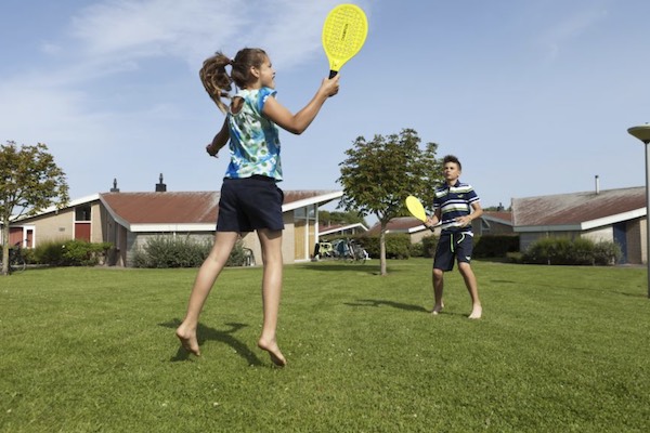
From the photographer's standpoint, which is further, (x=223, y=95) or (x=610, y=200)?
(x=610, y=200)

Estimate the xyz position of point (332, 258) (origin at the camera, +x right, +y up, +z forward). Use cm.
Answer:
(42, -251, 2925)

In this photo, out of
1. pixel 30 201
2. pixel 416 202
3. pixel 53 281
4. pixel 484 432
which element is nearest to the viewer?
pixel 484 432

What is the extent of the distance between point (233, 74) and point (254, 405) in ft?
7.23

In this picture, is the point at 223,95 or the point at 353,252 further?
the point at 353,252

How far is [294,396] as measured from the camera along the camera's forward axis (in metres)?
2.63

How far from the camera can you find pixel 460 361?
11.2ft

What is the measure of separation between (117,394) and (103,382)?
0.26m

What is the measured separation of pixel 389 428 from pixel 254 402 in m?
0.74

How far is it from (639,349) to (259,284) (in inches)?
309

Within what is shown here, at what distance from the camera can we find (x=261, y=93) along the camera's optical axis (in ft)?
10.6

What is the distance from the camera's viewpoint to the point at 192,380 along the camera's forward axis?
288 centimetres

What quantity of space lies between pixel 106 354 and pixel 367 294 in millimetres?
5423

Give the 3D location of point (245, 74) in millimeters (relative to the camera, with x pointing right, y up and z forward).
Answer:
(-555, 993, 3385)

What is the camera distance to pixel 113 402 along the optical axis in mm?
2541

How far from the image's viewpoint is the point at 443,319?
210 inches

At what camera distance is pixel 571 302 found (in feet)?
24.6

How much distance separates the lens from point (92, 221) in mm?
30109

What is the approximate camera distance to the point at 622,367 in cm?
329

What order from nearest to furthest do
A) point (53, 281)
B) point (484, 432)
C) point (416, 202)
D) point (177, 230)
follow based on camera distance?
point (484, 432)
point (416, 202)
point (53, 281)
point (177, 230)

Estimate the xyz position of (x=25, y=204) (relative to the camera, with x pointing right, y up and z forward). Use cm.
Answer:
(-1130, 47, 1833)

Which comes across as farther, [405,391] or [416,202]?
[416,202]

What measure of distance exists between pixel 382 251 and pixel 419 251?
74.5 ft
